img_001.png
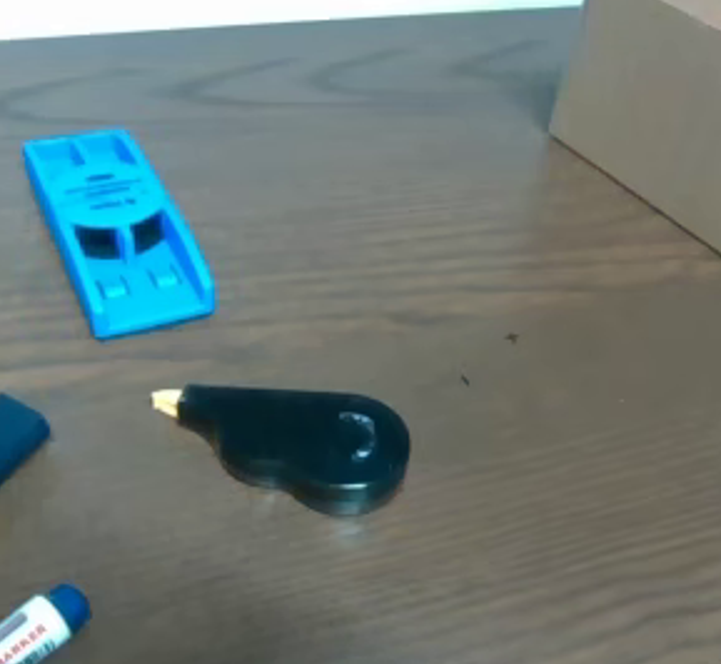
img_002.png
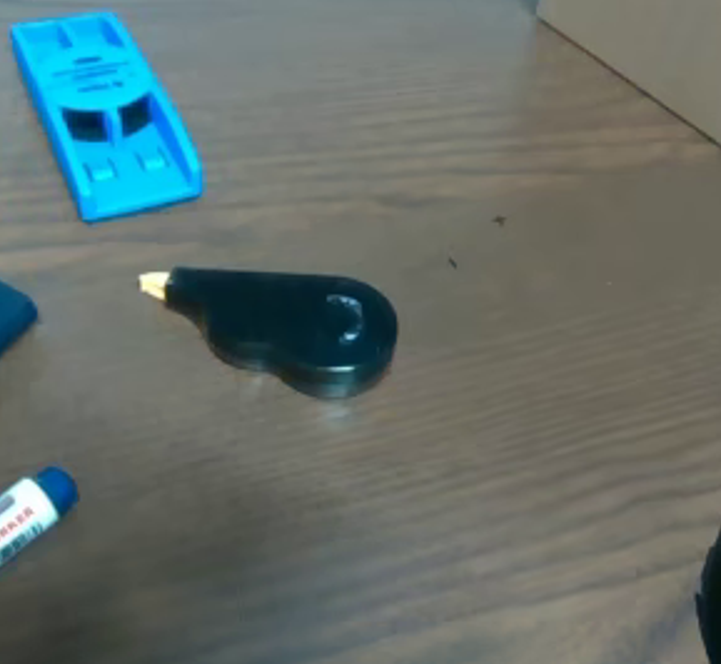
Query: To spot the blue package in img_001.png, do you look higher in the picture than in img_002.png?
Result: no
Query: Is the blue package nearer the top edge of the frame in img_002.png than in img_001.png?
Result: yes
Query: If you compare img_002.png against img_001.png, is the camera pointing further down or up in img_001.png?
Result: up
